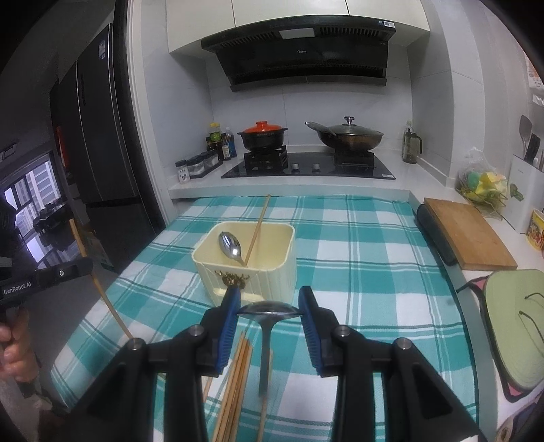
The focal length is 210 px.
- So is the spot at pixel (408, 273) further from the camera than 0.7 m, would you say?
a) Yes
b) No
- b
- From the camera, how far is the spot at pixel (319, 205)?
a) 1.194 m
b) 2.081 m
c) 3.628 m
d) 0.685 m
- d
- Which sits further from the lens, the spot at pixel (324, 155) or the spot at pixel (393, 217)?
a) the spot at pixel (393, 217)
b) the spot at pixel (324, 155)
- b
